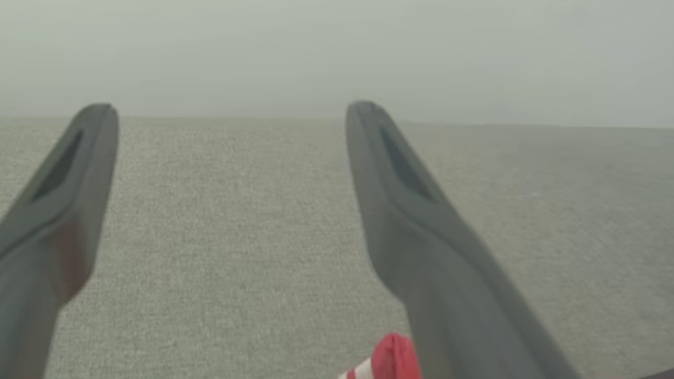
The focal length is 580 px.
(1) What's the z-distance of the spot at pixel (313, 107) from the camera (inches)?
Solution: 28.5 in
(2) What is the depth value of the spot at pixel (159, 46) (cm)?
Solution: 63.3 cm
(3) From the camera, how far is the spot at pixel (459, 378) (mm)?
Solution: 70 mm
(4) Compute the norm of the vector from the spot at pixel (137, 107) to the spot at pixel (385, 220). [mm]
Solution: 637 mm
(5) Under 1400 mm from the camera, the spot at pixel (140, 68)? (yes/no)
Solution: yes
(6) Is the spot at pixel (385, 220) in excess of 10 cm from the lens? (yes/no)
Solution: no
